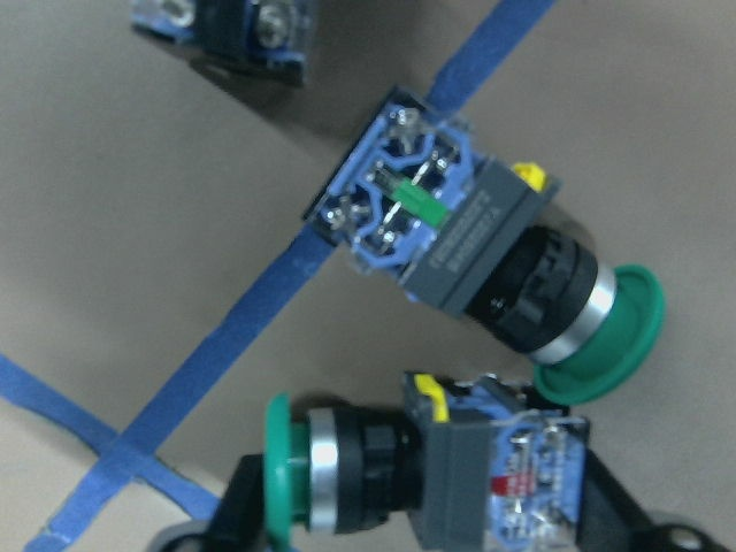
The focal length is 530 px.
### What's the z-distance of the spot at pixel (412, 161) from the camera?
~4.2 in.

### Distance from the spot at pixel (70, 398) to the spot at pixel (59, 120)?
~2.7 in.

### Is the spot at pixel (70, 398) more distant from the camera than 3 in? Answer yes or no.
Yes.

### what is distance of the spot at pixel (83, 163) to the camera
~4.9 in.

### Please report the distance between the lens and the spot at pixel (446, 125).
~4.2 in.

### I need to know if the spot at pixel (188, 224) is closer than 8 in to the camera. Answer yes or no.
Yes.

